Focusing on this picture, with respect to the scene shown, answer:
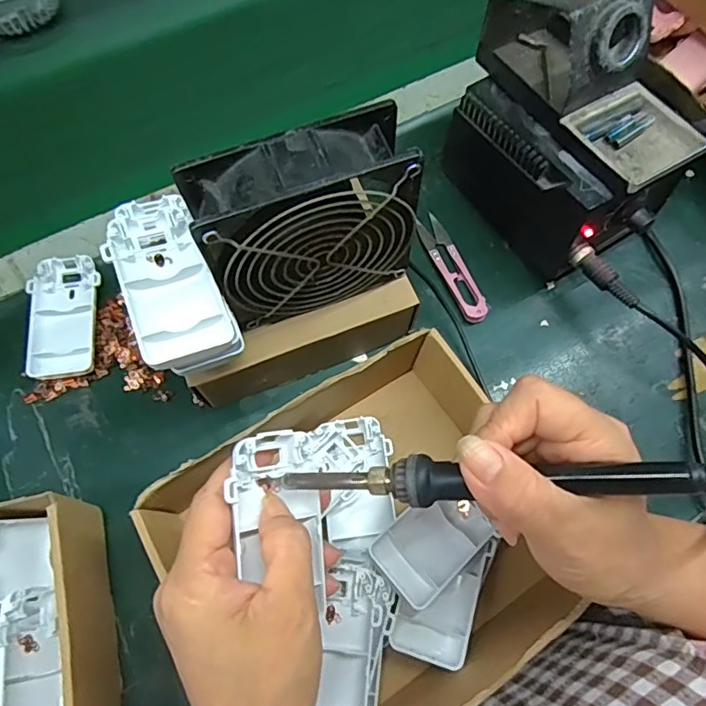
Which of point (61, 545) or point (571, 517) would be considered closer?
point (571, 517)

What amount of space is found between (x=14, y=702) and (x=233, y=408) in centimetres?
20.0

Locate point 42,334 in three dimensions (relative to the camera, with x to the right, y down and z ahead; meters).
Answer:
(-0.228, -0.013, 0.392)

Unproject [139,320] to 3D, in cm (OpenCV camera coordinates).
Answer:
(-10.7, -1.6, 26.7)

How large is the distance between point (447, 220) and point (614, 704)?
343 mm

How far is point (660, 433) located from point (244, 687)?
1.091 feet

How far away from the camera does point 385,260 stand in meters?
0.340

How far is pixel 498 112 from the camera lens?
1.271 ft

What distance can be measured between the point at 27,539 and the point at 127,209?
0.694 ft

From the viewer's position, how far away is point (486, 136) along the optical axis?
1.303ft

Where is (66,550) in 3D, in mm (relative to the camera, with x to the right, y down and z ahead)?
(-156, 107, 290)

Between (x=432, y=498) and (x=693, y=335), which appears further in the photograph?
(x=693, y=335)

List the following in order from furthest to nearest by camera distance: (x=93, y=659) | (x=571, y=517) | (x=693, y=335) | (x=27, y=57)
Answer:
(x=27, y=57), (x=693, y=335), (x=93, y=659), (x=571, y=517)

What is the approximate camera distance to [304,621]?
223mm

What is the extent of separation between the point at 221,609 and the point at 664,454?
0.330 metres

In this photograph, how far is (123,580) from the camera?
0.346 metres

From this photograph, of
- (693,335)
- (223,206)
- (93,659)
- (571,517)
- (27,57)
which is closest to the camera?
(571,517)

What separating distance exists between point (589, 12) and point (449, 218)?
0.557 ft

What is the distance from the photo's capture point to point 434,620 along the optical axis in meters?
0.324

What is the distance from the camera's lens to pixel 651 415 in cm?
39.6

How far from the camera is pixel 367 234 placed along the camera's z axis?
0.993 feet

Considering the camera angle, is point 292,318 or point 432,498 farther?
point 292,318

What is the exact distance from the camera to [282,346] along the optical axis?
1.159 ft
